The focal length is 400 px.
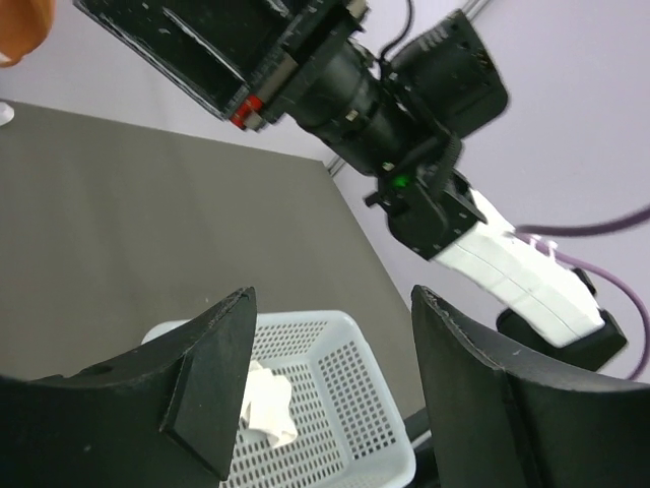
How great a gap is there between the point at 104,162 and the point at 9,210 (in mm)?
183

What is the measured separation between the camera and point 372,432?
611 millimetres

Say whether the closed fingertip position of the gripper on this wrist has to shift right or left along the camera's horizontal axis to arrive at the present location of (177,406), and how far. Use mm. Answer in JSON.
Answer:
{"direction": "left", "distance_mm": 31}

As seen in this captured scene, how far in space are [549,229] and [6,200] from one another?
946 mm

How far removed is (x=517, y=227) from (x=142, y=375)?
2.989ft

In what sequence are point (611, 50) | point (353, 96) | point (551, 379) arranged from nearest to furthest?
point (551, 379) → point (353, 96) → point (611, 50)

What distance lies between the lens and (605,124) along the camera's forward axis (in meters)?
0.76

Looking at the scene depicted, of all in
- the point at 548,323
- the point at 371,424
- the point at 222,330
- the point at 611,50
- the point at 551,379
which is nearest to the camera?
the point at 551,379

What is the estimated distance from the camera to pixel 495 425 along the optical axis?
2.83 inches

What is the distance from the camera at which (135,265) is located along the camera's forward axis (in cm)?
60.0

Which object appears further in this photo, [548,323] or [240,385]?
[548,323]

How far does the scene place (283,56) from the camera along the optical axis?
20.6cm

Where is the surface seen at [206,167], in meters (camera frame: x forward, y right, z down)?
(0.844, -0.263, -0.165)

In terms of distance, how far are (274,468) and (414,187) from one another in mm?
454

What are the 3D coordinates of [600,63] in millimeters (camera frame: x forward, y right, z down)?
(761, 525, -351)

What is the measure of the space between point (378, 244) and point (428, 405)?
0.98 meters

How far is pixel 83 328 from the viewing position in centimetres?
50.1

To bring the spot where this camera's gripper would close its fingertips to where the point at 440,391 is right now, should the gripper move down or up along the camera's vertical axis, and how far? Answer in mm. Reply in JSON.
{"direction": "down", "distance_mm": 22}

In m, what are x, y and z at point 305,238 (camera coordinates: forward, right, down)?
(0.909, -0.057, -0.014)

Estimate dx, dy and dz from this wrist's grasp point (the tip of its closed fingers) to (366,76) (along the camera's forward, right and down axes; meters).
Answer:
(0.102, 0.022, -0.126)

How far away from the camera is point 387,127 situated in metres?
0.27

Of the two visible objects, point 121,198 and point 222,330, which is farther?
point 121,198

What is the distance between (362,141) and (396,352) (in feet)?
2.22

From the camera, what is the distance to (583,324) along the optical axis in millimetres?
364

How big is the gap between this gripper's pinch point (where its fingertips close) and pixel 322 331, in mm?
525

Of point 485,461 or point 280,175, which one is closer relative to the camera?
point 485,461

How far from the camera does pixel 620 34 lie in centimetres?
73.9
